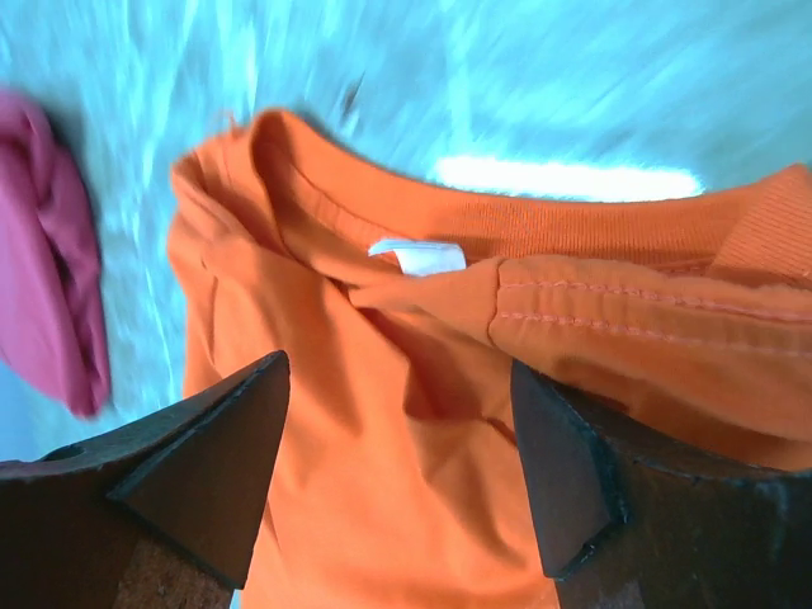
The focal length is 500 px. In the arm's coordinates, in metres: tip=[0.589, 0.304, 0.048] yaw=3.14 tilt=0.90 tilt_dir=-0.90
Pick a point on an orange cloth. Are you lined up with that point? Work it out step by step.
Orange cloth: pixel (669, 307)
Where the gripper would land if it went straight down: (429, 351)
Gap right in the image: about 0.071 m
Gap up in the image: about 0.025 m
Image right, in the arm's axes = (cos(yaw), sin(yaw)) = (cos(3.14), sin(3.14)) = (-1.000, 0.002)
Image up, in the arm's axes = (-sin(yaw), cos(yaw)) = (-0.002, -1.000)
Move = gap right * image right + gap up * image up = 0.071 * (-1.000, 0.002) + 0.025 * (-0.002, -1.000) = (-0.071, -0.025) m
Goal = tip + move = (0.589, 0.304) + (-0.071, -0.025) = (0.518, 0.279) m
Distance to move = sqrt((-0.071)^2 + (-0.025)^2) = 0.075 m
Lined up (within 0.02 m)? 0.075 >= 0.02, so no
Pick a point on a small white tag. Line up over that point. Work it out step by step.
Small white tag: pixel (421, 259)
Where the gripper would land if it went straight down: (429, 351)
Gap right in the image: about 0.003 m
Gap up in the image: about 0.031 m
Image right, in the arm's axes = (cos(yaw), sin(yaw)) = (cos(3.14), sin(3.14)) = (-1.000, 0.002)
Image up, in the arm's axes = (-sin(yaw), cos(yaw)) = (-0.002, -1.000)
Move = gap right * image right + gap up * image up = 0.003 * (-1.000, 0.002) + 0.031 * (-0.002, -1.000) = (-0.003, -0.031) m
Goal = tip + move = (0.589, 0.304) + (-0.003, -0.031) = (0.586, 0.273) m
Distance to move = sqrt((-0.003)^2 + (-0.031)^2) = 0.031 m
Lined up before the move (within 0.02 m)? 0.031 >= 0.02, so no
